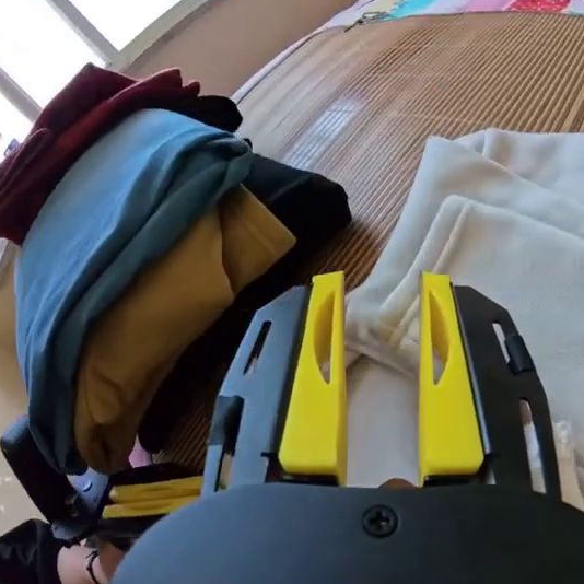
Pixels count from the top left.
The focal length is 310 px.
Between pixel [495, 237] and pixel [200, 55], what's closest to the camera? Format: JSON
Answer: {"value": "pixel [495, 237]"}
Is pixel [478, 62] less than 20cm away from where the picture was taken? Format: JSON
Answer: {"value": false}
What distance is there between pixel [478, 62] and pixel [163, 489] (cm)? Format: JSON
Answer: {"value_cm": 61.0}
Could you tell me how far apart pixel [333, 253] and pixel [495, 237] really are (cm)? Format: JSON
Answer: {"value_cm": 15.8}
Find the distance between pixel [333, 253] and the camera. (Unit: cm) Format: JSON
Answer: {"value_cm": 29.9}
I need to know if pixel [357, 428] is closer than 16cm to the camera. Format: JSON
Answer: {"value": false}
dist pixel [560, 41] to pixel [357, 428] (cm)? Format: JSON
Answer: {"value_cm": 55.6}
